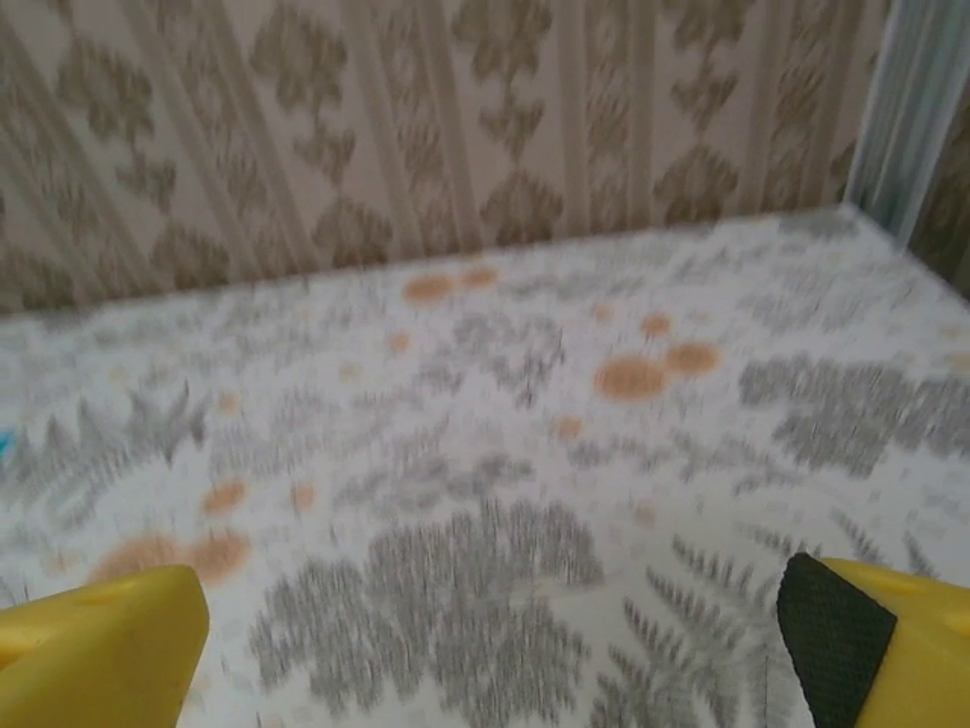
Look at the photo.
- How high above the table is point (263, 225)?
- About 4.6 cm
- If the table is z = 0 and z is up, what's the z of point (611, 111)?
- About 9.3 cm
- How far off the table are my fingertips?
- About 15.2 cm
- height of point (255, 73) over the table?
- About 15.5 cm
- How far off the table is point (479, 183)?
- About 5.3 cm
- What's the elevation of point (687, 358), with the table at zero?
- About 0.0 cm
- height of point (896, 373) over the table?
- About 0.0 cm
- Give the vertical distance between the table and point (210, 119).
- About 13.1 cm
